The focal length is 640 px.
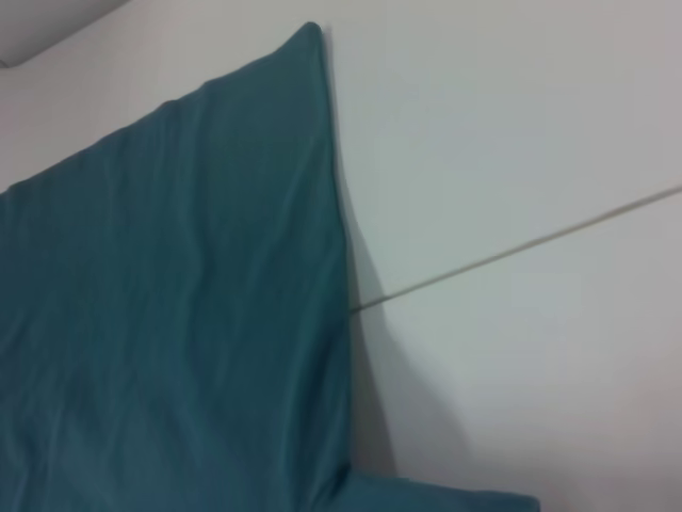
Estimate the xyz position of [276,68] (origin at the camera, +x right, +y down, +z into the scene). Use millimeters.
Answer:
(-60, -160, 549)

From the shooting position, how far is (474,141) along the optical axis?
407 mm

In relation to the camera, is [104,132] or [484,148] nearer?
[484,148]

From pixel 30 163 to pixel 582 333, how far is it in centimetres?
58.6

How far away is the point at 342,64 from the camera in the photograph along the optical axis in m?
0.519

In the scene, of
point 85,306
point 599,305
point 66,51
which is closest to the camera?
point 599,305

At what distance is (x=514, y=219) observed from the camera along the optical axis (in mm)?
360

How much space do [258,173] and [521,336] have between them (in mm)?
249

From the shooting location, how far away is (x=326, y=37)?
553 millimetres

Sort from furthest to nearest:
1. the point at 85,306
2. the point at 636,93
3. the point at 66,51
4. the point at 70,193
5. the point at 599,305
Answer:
the point at 66,51 → the point at 70,193 → the point at 85,306 → the point at 636,93 → the point at 599,305

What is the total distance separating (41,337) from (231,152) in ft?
0.667

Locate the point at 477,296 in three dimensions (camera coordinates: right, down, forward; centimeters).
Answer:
(6.9, 2.0, 34.3)

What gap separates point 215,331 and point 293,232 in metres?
0.083

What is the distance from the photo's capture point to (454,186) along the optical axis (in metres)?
0.394

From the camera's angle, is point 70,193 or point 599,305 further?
point 70,193

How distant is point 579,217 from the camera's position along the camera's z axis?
0.342 m

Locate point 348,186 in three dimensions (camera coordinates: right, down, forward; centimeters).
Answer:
(0.1, -4.9, 43.6)

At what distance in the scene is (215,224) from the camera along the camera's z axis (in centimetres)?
47.6

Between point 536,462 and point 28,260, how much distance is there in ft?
1.525

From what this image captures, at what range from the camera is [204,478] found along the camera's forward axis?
35.6cm

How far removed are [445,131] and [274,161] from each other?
135 mm

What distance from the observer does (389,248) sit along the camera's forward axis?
0.389 metres

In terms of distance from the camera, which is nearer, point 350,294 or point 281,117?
point 350,294
